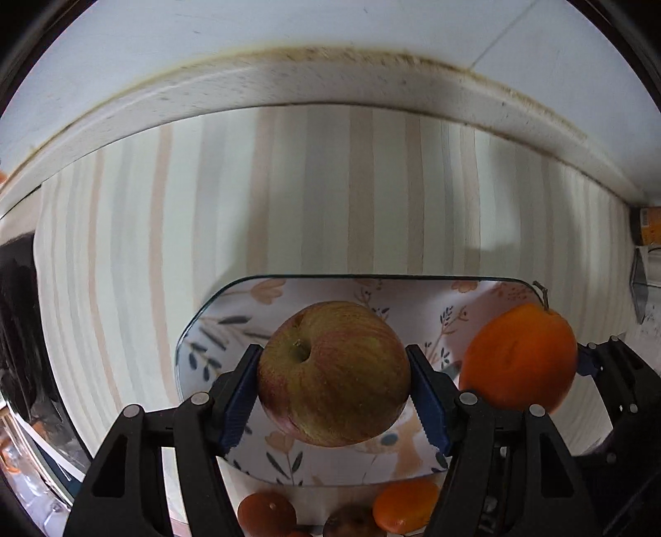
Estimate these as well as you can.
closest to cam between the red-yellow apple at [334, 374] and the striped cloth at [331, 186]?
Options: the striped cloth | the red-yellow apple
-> the red-yellow apple
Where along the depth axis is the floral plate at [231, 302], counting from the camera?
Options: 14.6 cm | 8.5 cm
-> 14.6 cm
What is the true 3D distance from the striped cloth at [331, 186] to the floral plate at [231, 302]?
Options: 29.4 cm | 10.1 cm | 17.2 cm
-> 10.1 cm
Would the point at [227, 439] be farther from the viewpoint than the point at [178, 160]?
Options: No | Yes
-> No
